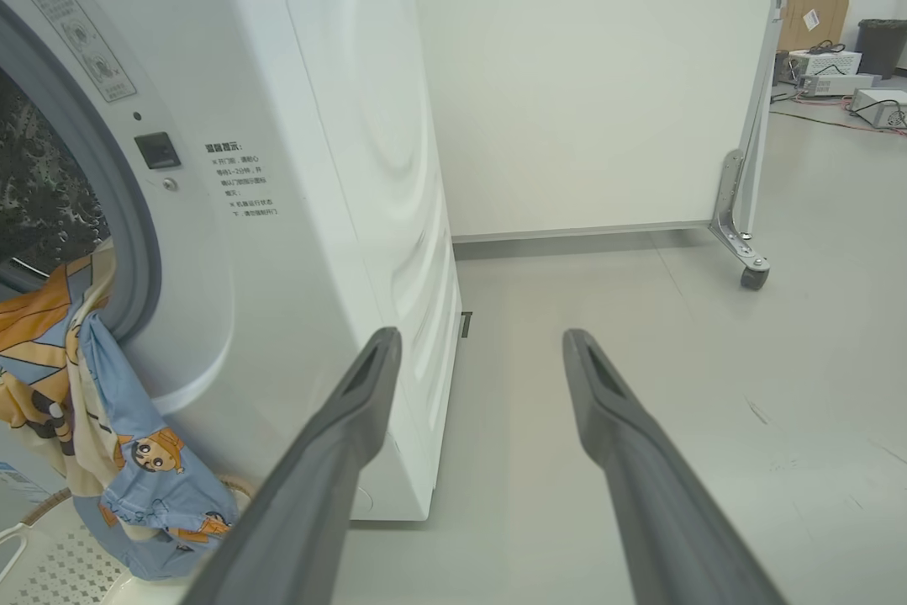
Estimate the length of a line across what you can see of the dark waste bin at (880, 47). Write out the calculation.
Actual size ~ 22.2 cm
Edges: (857, 45), (903, 50)
Size in the image = sqrt((903 - 857)**2 + (50 - 45)**2) = 46 px
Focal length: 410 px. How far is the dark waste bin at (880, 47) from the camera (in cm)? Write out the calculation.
Depth = focal length * actual size / size in the image = 410 * 22.2 / 46 = 197.9 cm
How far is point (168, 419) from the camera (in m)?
0.383
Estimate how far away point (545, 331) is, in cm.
77.6
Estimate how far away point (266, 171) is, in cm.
23.8
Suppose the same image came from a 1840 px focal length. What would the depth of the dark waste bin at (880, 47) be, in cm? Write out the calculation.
Depth = focal length * actual size / size in the image = 1840 * 22.2 / 46 = 888.0 cm
